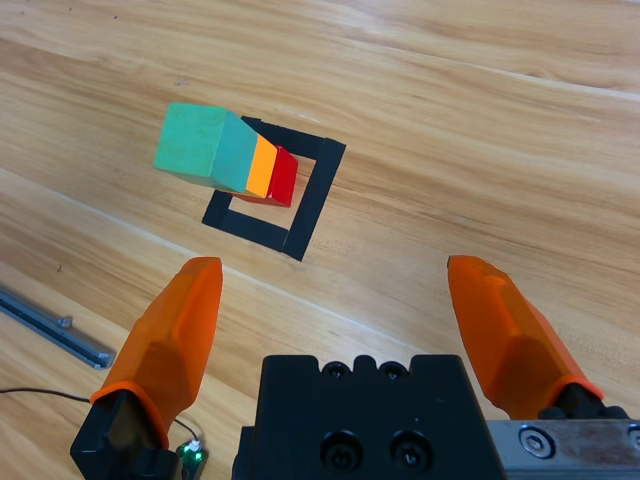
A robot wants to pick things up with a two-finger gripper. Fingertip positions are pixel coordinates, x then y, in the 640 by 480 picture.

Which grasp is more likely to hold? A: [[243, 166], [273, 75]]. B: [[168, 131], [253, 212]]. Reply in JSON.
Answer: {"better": "B", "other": "finger_hits_object"}

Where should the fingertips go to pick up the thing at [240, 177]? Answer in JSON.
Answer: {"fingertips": [[214, 202], [238, 110]]}

